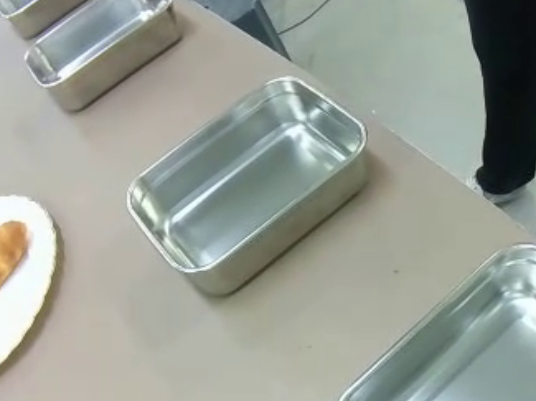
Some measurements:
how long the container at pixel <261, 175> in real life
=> 190mm
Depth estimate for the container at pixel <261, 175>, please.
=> 523mm
